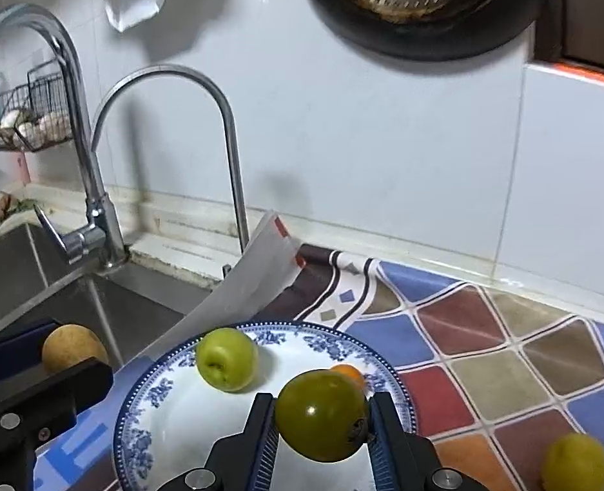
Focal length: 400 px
The z-distance from the camera to the lighter green fruit at (225,359) is 282mm.
How much farther the steel sink at (14,266) is than the blue-patterned plate at (142,433) from the camera: 342mm.
As the crow flies, the brownish-yellow fruit at (71,346) to the dark green fruit at (320,414) is 102mm.
